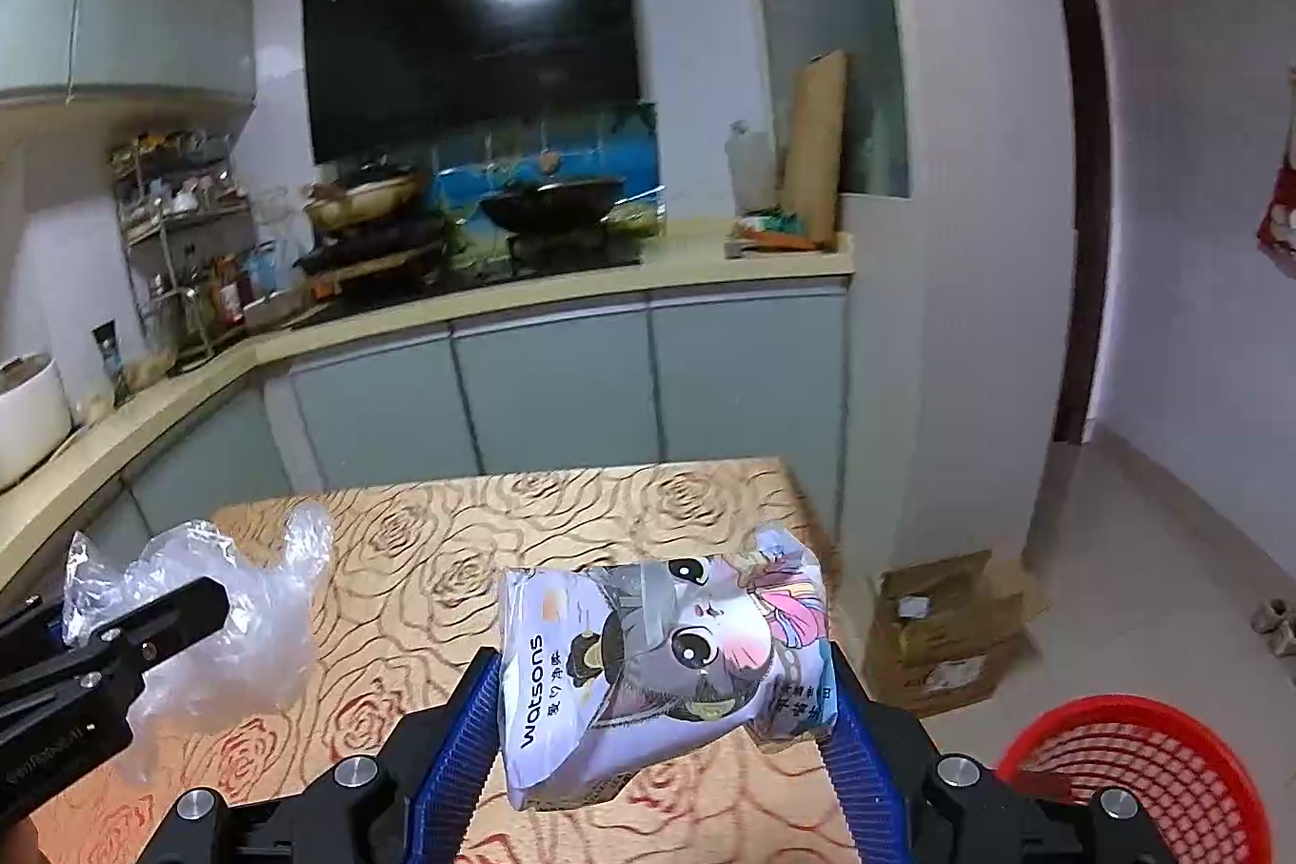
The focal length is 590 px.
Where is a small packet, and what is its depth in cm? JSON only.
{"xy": [639, 663], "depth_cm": 9.5}
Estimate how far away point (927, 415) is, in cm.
86.7
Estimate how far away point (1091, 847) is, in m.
0.053
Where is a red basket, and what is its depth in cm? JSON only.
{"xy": [1120, 741], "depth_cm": 26.1}
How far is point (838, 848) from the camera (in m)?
0.224
